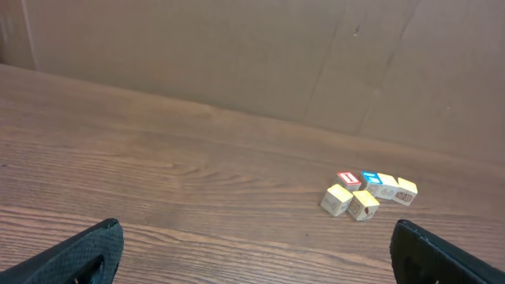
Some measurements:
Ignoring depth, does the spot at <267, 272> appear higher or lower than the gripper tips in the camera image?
lower
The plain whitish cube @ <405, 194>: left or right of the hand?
right
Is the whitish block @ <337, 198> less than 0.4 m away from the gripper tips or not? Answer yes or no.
yes
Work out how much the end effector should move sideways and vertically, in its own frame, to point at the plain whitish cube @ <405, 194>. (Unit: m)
right by 0.252 m; down by 0.190 m
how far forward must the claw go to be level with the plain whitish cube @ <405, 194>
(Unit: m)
roughly 0.271 m
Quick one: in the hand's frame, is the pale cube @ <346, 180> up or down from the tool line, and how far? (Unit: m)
down by 0.155 m
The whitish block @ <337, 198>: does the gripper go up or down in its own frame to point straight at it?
down
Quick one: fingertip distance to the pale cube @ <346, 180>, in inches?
roughly 13.2 in
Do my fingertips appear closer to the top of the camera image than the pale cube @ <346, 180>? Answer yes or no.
no
